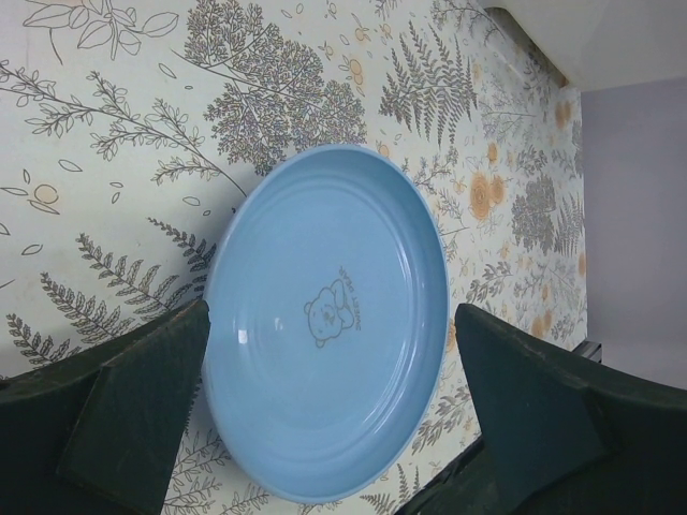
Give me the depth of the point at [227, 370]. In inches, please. 8.0 in
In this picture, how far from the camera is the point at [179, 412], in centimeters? 12.4 cm
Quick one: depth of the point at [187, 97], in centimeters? 19.7 cm
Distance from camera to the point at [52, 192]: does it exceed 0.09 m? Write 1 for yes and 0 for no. 1
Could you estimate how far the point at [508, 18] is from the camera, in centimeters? 45.5 cm
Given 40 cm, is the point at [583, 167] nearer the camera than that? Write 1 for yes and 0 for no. 0
